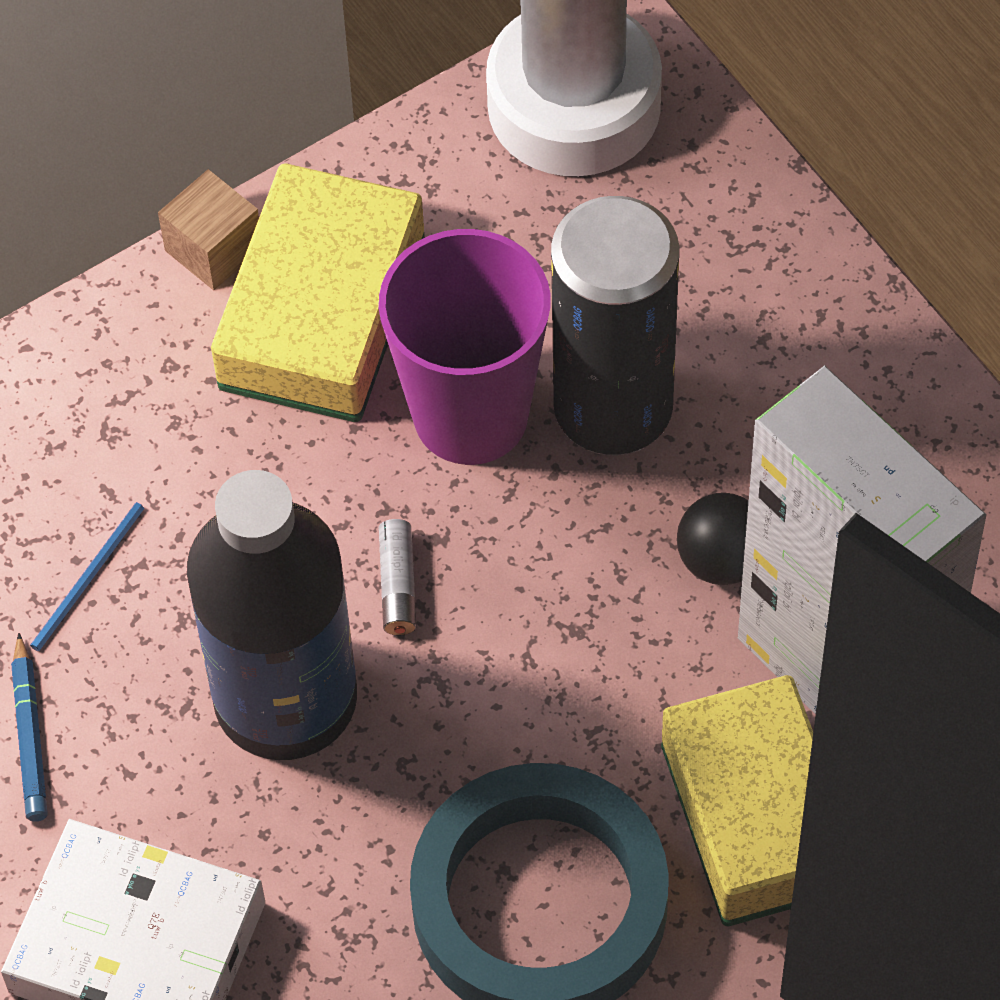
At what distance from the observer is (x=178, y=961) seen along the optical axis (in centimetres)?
146.9

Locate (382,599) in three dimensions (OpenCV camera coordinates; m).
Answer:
(-0.051, 0.043, 1.564)

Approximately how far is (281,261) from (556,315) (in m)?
0.151

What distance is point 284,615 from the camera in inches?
56.41

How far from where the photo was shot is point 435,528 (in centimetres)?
159.1

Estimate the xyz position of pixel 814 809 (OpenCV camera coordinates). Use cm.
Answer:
(10.3, 10.2, 119.3)

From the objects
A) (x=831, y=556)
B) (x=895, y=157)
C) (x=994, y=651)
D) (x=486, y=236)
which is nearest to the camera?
(x=994, y=651)

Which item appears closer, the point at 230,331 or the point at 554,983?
the point at 554,983

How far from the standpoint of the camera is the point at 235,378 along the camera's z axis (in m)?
1.613

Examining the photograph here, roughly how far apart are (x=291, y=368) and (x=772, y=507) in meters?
0.258

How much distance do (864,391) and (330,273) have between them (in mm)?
243

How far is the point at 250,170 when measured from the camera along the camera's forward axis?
2.294 m

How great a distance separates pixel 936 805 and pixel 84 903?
1.560ft

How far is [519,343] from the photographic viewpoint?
1593mm

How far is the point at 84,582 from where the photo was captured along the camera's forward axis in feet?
5.174

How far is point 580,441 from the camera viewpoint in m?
1.601

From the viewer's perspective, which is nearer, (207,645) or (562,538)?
(207,645)
